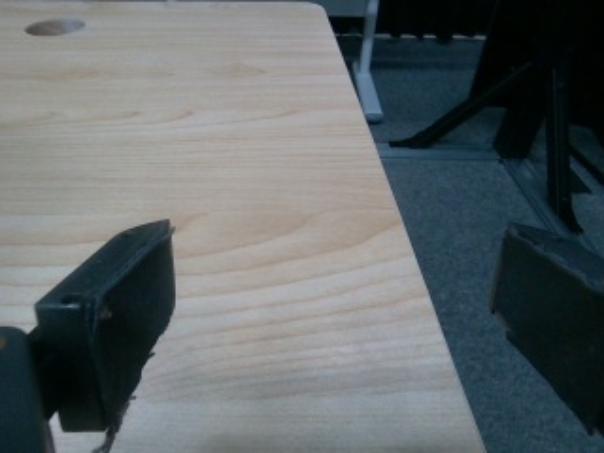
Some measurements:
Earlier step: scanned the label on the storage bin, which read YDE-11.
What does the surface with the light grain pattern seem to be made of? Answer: Wood or wood-look laminate
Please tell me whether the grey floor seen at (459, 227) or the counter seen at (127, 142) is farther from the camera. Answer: grey floor
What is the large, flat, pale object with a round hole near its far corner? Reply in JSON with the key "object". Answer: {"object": "table"}
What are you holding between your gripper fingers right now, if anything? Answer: You aren't holding anything; your gripper is open and empty.
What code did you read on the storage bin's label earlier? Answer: YDE-11
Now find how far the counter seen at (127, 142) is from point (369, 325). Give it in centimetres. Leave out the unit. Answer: 16.5
